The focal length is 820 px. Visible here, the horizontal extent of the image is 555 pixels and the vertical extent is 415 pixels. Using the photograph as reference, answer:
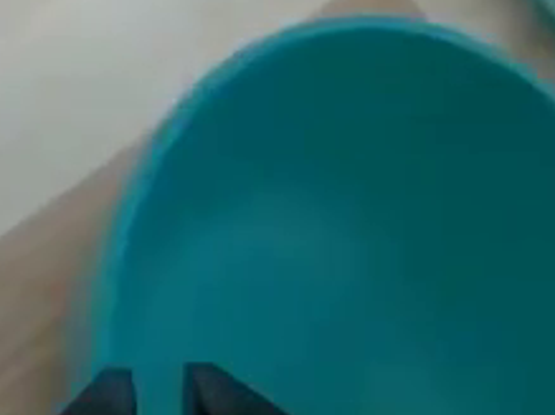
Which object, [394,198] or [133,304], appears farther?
[394,198]

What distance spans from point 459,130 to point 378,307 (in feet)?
0.16

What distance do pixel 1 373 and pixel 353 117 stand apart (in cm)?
10.2

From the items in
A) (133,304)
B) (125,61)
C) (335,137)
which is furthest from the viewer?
(125,61)

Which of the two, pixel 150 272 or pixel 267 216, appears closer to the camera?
pixel 150 272

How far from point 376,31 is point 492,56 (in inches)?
1.14

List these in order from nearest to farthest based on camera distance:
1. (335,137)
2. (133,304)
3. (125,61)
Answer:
1. (133,304)
2. (335,137)
3. (125,61)

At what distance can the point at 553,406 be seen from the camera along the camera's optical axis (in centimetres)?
21.3

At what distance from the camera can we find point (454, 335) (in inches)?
8.66

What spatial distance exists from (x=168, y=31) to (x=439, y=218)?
9.4 cm

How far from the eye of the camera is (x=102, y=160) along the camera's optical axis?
22.0 centimetres

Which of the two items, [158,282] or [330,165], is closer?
[158,282]

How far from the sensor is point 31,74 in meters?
0.21

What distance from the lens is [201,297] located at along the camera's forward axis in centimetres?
19.3

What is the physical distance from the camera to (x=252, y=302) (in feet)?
0.66

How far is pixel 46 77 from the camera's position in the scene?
0.22m

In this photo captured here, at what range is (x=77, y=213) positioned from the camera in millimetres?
212

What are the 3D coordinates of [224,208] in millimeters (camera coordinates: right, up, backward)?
(-13, 0, -194)

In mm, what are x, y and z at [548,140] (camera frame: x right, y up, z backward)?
(59, 15, -204)

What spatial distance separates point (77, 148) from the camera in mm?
217

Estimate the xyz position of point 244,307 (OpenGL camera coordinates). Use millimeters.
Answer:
(-8, -24, -201)
